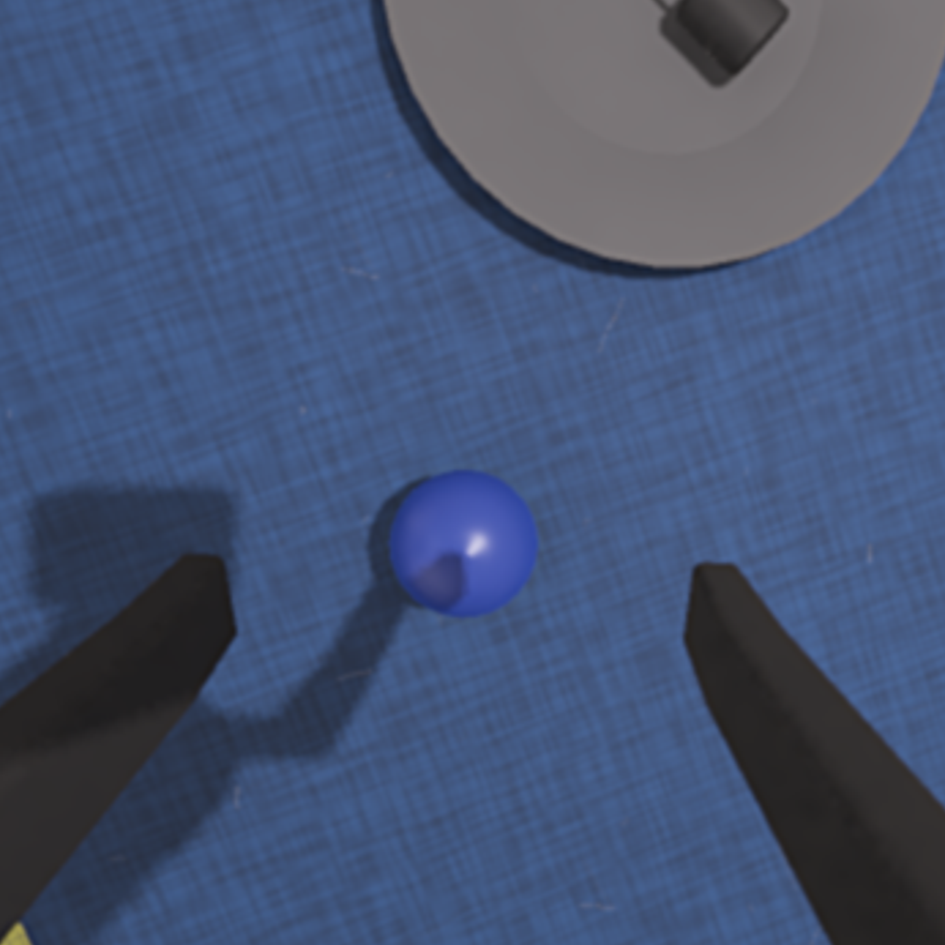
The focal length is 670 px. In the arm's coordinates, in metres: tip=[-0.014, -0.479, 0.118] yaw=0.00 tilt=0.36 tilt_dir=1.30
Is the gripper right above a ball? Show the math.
Ball: pixel (462, 544)
Going straight down, the gripper lands at: (454, 510)
Gap right in the image: about 0.003 m
Gap up in the image: about -0.011 m
Image right, in the arm's axes = (cos(yaw), sin(yaw)) = (cos(0.00), sin(0.00)) = (1.000, 0.000)
Image up, in the arm's axes = (-sin(yaw), cos(yaw)) = (0.000, 1.000)
Move = gap right * image right + gap up * image up = 0.003 * (1.000, 0.000) + (-0.011) * (0.000, 1.000) = (0.003, -0.011) m
Target = tip + move = (-0.014, -0.479) + (0.003, -0.011) = (-0.011, -0.490) m
Distance to move = sqrt(0.003^2 + (-0.011)^2) = 0.011 m
Lined up (within 0.02 m)? 0.011 < 0.02, so yes
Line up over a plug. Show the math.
Plug: pixel (725, 6)
Going straight down, the gripper lands at: (454, 510)
Gap right in the image: about 0.101 m
Gap up in the image: about 0.190 m
Image right, in the arm's axes = (cos(yaw), sin(yaw)) = (cos(0.00), sin(0.00)) = (1.000, 0.000)
Image up, in the arm's axes = (-sin(yaw), cos(yaw)) = (0.000, 1.000)
Move = gap right * image right + gap up * image up = 0.101 * (1.000, 0.000) + 0.190 * (0.000, 1.000) = (0.101, 0.190) m
Target = tip + move = (-0.014, -0.479) + (0.101, 0.190) = (0.087, -0.289) m
Distance to move = sqrt(0.101^2 + 0.190^2) = 0.215 m
Lined up to begin with (within 0.02 m)? 0.215 >= 0.02, so no
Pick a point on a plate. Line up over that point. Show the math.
Plate: pixel (651, 107)
Going straight down, the gripper lands at: (454, 510)
Gap right in the image: about 0.080 m
Gap up in the image: about 0.162 m
Image right, in the arm's axes = (cos(yaw), sin(yaw)) = (cos(0.00), sin(0.00)) = (1.000, 0.000)
Image up, in the arm's axes = (-sin(yaw), cos(yaw)) = (0.000, 1.000)
Move = gap right * image right + gap up * image up = 0.080 * (1.000, 0.000) + 0.162 * (0.000, 1.000) = (0.080, 0.162) m
Target = tip + move = (-0.014, -0.479) + (0.080, 0.162) = (0.066, -0.317) m
Distance to move = sqrt(0.080^2 + 0.162^2) = 0.181 m
Lined up to begin with (within 0.02 m)? 0.181 >= 0.02, so no
